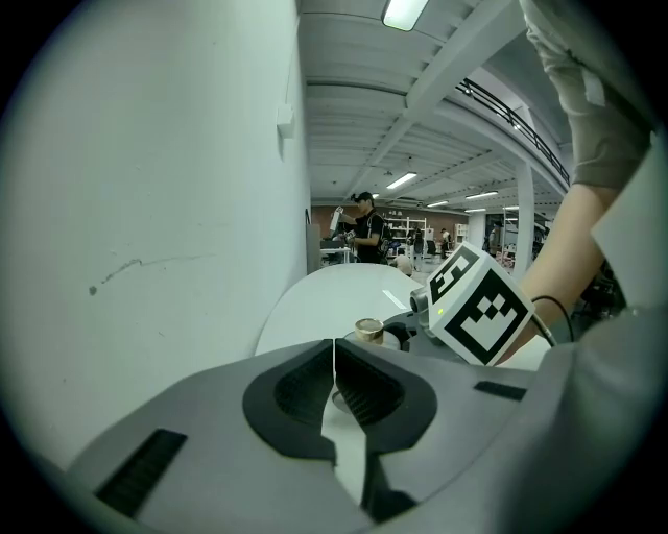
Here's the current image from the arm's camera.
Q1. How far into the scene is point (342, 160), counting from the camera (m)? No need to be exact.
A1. It's 2.9 meters away.

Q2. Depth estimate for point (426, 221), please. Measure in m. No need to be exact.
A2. That's 4.4 meters.

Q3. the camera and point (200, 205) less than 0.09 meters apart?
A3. No

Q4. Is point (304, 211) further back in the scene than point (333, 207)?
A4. No

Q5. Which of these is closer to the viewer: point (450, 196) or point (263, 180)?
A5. It's point (263, 180).

